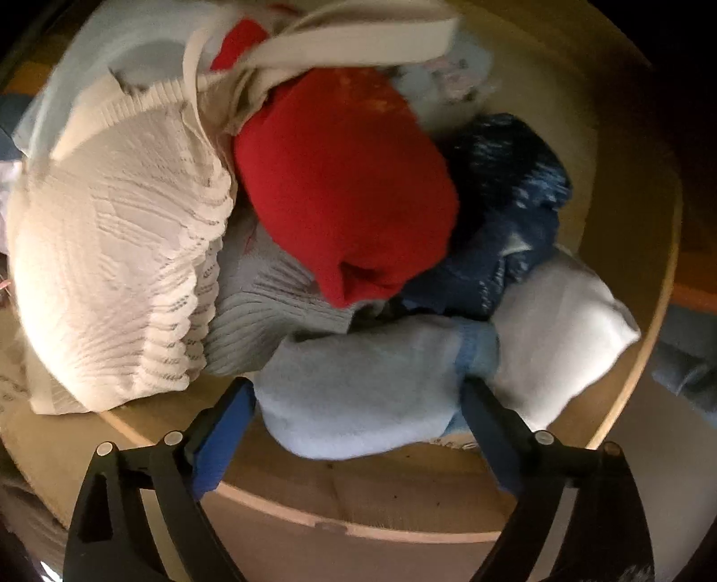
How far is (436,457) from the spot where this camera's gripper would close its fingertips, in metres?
0.064

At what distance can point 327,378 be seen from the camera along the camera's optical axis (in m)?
0.085

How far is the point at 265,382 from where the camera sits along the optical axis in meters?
0.086

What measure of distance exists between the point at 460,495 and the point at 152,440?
0.141 meters

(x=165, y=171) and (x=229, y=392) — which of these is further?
(x=229, y=392)

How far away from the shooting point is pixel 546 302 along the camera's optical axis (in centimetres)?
8.0

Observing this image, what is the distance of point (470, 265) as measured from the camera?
80mm

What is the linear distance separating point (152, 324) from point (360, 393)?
71 millimetres

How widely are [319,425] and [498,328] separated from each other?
0.072 m

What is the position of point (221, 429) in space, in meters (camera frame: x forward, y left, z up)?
(0.073, 0.043, -0.040)

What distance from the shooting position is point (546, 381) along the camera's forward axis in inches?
3.00

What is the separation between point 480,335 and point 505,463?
4.5cm

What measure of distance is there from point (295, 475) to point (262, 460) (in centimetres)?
1.5

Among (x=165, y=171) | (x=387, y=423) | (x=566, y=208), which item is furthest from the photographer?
(x=566, y=208)

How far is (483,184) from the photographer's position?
7.1 centimetres

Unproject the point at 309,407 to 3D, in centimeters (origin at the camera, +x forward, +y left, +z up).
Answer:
(8.3, 1.6, -3.3)

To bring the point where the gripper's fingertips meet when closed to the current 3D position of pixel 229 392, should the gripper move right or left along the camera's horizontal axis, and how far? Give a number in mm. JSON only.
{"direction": "left", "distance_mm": 47}

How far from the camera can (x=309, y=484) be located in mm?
93

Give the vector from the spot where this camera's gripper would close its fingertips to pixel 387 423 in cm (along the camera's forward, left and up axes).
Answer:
(-4.5, -0.8, -0.3)

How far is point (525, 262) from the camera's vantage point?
0.267 ft

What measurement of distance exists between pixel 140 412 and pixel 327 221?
10.8 centimetres

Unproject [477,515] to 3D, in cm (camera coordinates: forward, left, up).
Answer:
(9.5, -5.7, -10.3)

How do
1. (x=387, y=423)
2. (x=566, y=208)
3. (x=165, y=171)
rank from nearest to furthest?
(x=165, y=171) < (x=387, y=423) < (x=566, y=208)

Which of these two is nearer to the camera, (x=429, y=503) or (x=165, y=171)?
(x=165, y=171)

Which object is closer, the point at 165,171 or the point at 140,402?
the point at 165,171

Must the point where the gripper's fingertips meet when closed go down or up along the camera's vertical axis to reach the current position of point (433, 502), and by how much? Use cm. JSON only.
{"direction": "down", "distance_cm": 5.6}

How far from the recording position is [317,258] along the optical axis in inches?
2.58
